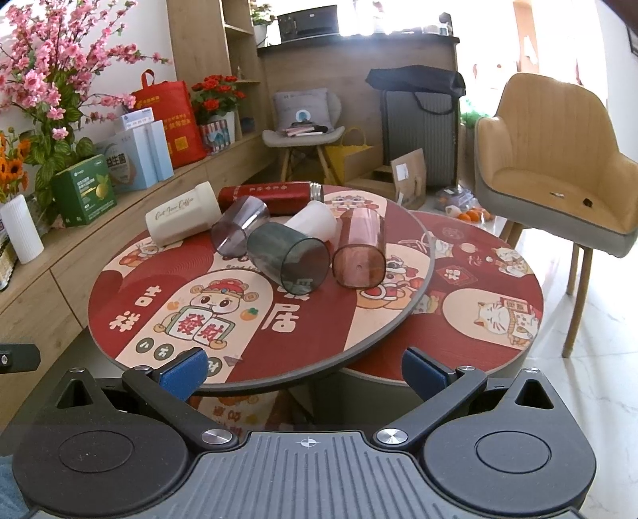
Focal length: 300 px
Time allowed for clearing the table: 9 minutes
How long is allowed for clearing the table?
The time allowed is 9 minutes.
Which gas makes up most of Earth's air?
Nitrogen
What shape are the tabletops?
The tabletops are round.
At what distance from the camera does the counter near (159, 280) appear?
Somewhere near 40.7 cm.
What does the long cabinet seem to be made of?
It seems to be made of light wood.
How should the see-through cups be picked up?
Grip them gently around the sides, since they may be fragile and could roll.
